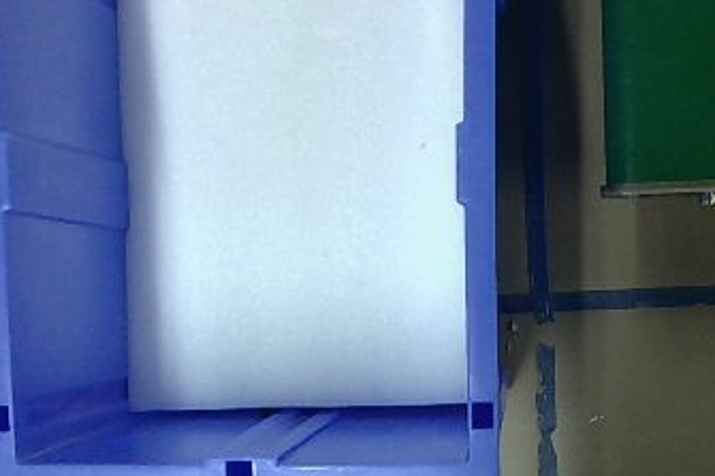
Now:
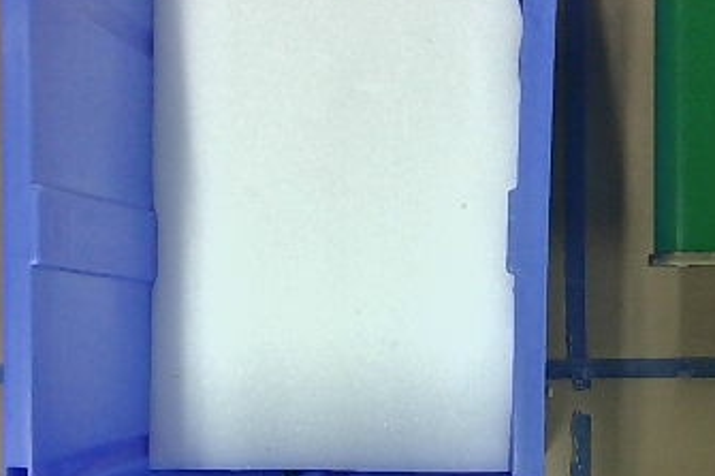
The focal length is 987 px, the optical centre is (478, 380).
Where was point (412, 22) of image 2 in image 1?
out of view
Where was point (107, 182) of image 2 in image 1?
[75, 132]
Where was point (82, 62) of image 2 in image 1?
[44, 15]
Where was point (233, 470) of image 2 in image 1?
[211, 409]
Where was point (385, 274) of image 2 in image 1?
[349, 215]
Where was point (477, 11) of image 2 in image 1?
out of view
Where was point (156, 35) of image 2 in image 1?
out of view
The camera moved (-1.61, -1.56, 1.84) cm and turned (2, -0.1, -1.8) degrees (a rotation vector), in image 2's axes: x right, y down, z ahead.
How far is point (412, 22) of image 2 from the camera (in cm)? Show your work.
Match in image 1: out of view, so can't triangulate
Depth ≈ 45.7 cm
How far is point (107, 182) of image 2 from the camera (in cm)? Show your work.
Match in image 1: (75, 132)
Lens distortion: small
Corrected for the turn = (75, 132) rotated by (-2, 0.1, 1.8) degrees = (88, 156)
Shift in y = 156 − 182 = -26 px
Pixels from centre = 156 − 380 = -224 px
Depth = (focal length × move down − pixels from centre × move ahead) / shift = (987 × (-1.56) − (-224) × 1.84) / (-26) = (-1539.72 − (-412.16)) / (-26) = -1127.56 / (-26) = 43.4 cm
